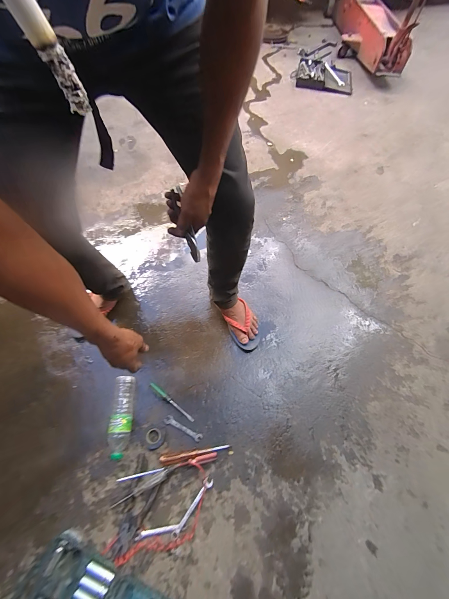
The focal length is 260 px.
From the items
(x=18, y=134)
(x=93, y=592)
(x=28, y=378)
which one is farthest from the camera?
(x=28, y=378)

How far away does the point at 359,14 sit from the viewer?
1803 mm

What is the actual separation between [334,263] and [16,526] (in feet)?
4.205

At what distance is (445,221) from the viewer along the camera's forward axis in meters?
1.195

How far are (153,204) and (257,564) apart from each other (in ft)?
4.234

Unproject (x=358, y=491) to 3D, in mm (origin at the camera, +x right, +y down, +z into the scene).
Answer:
(371, 532, 727)

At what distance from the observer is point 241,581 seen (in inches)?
24.83

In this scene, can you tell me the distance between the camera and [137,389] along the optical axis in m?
0.824

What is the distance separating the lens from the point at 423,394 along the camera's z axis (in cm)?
85.0

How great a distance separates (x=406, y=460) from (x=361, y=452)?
13.5cm

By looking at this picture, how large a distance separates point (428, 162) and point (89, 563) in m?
2.054

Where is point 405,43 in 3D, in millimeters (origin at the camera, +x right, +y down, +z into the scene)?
(1067, -1515, 1547)

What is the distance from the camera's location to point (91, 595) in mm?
577

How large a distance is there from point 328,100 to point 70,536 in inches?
93.11

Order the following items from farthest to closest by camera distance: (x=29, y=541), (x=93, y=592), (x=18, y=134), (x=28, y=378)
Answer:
(x=28, y=378)
(x=29, y=541)
(x=93, y=592)
(x=18, y=134)

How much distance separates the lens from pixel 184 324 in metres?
0.937

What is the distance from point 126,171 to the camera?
1278 mm

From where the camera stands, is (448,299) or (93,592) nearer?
(93,592)

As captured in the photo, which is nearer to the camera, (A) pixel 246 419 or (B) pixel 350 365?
(A) pixel 246 419

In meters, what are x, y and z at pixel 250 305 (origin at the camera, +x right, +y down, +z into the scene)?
(0.096, 0.021, 0.979)

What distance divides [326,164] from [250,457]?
139.6 centimetres

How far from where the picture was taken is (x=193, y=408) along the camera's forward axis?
2.640 feet

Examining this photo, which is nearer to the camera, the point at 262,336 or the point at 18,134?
the point at 18,134
